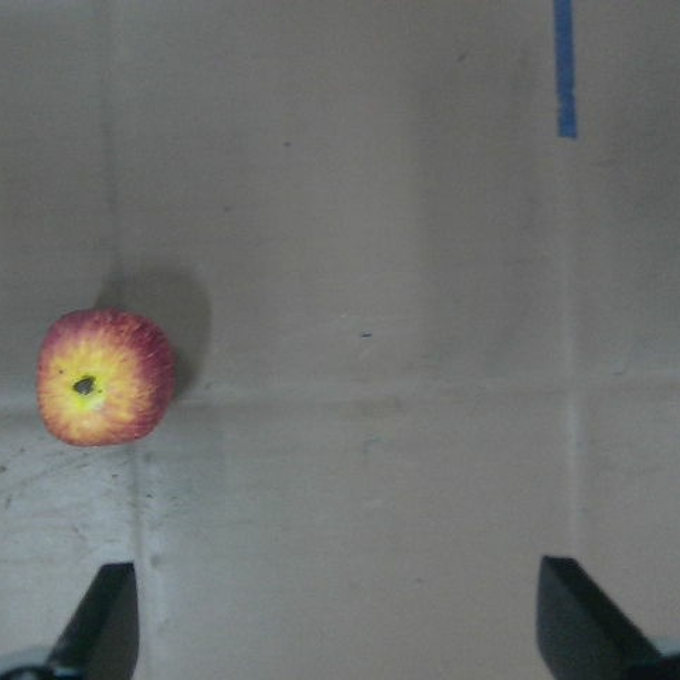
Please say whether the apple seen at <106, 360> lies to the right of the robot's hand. no
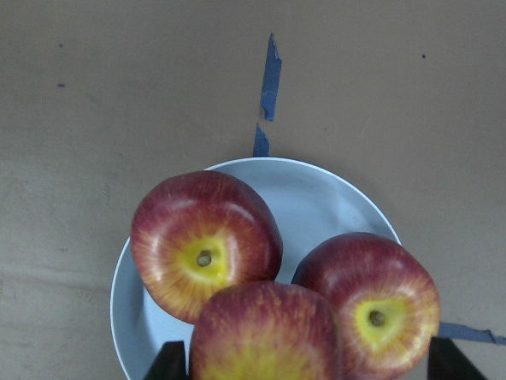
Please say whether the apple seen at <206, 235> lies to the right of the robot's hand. no
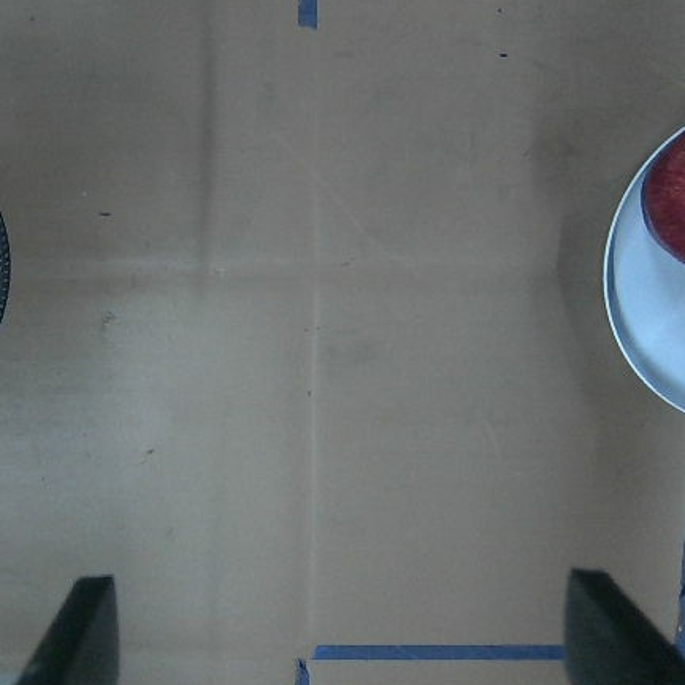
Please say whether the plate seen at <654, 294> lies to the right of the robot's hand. yes
